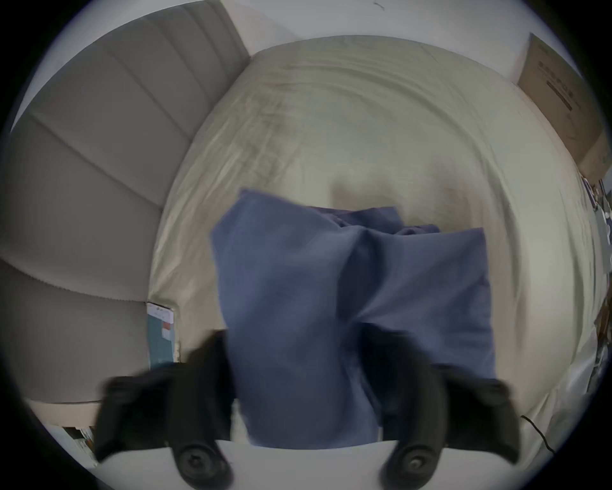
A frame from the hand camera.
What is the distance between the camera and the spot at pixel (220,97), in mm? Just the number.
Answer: 328
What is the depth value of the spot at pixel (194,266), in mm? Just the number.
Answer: 198
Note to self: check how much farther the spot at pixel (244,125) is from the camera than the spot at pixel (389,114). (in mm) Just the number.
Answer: 49
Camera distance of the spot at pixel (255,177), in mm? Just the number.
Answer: 213
